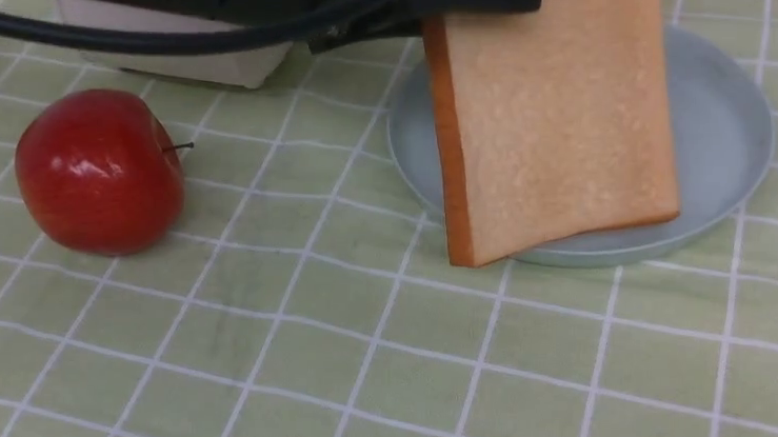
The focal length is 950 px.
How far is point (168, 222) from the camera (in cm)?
47.6
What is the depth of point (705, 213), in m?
0.453
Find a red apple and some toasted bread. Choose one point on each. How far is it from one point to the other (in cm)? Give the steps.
Red apple: at (94, 159), depth ~ 44.0 cm
Toasted bread: at (547, 78), depth ~ 42.0 cm
Offset in the image plane ~ 20.6 cm
Depth offset = 44.0 - 42.0 = 2.0 cm
Total distance = sqrt(offset in the image plane**2 + depth offset**2) = sqrt(20.6**2 + 2.0**2) = 20.7 cm
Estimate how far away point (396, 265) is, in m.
0.465
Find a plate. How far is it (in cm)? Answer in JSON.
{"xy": [716, 99], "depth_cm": 50.1}
